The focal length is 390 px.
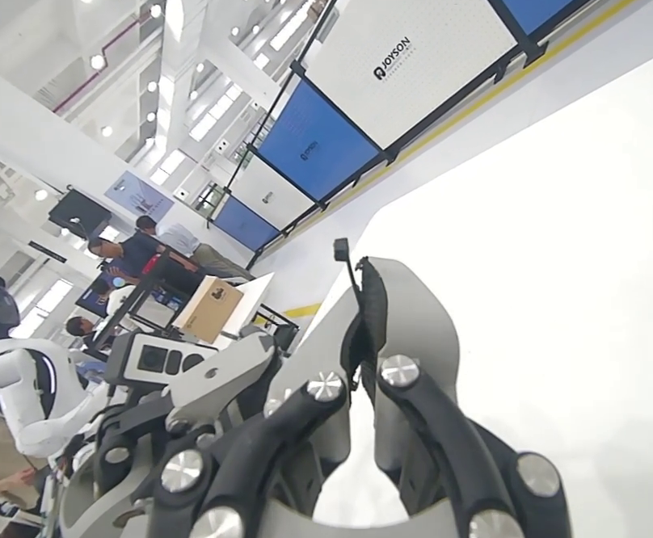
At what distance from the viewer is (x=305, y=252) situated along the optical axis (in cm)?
364.7

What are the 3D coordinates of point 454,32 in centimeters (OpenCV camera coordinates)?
(77.7, -137.9, 213.6)

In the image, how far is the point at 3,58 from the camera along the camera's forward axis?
4.26 m

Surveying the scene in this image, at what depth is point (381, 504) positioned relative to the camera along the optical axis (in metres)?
0.27

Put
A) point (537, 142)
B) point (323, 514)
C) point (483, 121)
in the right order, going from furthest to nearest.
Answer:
1. point (483, 121)
2. point (537, 142)
3. point (323, 514)

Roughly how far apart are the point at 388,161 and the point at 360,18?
1.05m

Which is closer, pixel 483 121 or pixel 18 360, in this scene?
pixel 18 360

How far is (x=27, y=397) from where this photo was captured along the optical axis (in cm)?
133.3

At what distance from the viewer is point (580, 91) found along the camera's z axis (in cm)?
144.6

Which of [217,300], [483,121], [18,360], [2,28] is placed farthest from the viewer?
[2,28]

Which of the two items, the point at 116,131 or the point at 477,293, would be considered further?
the point at 116,131

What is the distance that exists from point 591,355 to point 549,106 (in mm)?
1809

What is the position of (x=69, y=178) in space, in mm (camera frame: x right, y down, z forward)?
(-2674, -950, 4278)

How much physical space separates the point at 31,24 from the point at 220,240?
111.29 inches

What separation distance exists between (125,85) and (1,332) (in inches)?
190.31

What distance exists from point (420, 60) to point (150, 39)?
4262 mm

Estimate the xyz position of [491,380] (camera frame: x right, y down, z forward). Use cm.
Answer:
(12.6, 8.3, 25.2)

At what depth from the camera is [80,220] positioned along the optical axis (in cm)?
477.7

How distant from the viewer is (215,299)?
1744mm

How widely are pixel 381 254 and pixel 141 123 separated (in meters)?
6.07

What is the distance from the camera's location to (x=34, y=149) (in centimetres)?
409.7

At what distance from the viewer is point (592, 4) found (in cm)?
174.1

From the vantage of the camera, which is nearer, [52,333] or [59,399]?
[59,399]
